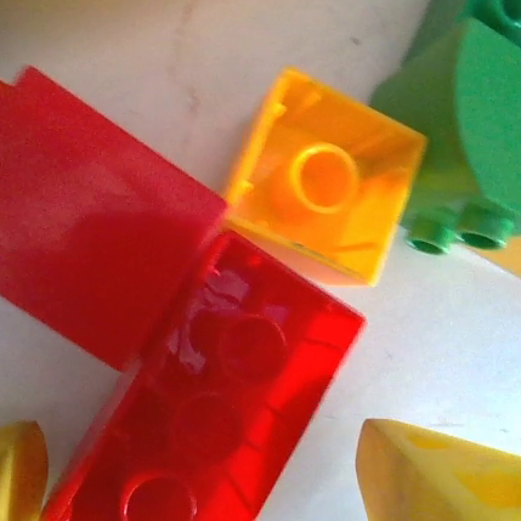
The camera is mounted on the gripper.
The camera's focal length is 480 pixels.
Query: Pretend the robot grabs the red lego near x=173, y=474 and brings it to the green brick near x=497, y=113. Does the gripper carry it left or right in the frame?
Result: Right
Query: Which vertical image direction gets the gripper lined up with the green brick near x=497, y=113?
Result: Up
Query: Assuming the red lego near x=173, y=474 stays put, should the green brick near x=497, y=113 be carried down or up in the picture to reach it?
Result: Down
